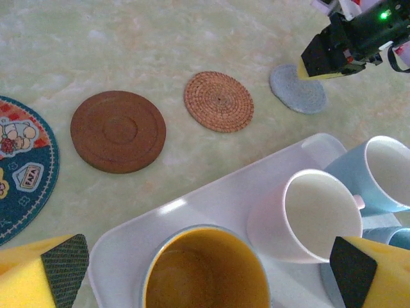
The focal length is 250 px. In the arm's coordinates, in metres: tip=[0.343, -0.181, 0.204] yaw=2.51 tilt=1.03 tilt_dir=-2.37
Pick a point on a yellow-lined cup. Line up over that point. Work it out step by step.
Yellow-lined cup: at (205, 279)
Where the gripper would land: (158, 266)
Offset right in the image ≈ 0.049 m
Offset up in the image ≈ -0.010 m
Image right, in the arm's axes = (cos(yaw), sin(yaw)) = (cos(2.51), sin(2.51)) = (-0.807, 0.590)
Image up, in the arm's axes = (-sin(yaw), cos(yaw)) = (-0.590, -0.807)
Move = offset right × image right + offset up × image up = 0.049 × (-0.807, 0.590) + (-0.010) × (-0.590, -0.807) = (-0.034, 0.037) m
Target = tip + move = (0.343, -0.181) + (-0.034, 0.037) = (0.309, -0.144) m
Length of the move = √((-0.034)² + 0.037²) = 0.050 m
Lined up before moving (within 0.02 m)? 0.050 ≥ 0.02, so no
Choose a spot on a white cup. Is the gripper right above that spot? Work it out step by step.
White cup: at (317, 215)
Where the gripper would land: (158, 266)
Offset right in the image ≈ 0.156 m
Offset up in the image ≈ 0.052 m
Image right, in the arm's axes = (cos(yaw), sin(yaw)) = (cos(2.51), sin(2.51)) = (-0.807, 0.590)
Image up, in the arm's axes = (-sin(yaw), cos(yaw)) = (-0.590, -0.807)
Move = offset right × image right + offset up × image up = 0.156 × (-0.807, 0.590) + 0.052 × (-0.590, -0.807) = (-0.157, 0.050) m
Target = tip + move = (0.343, -0.181) + (-0.157, 0.050) = (0.186, -0.131) m
Length of the move = √((-0.157)² + 0.050²) = 0.165 m
Lined up (within 0.02 m)? 0.165 ≥ 0.02, so no
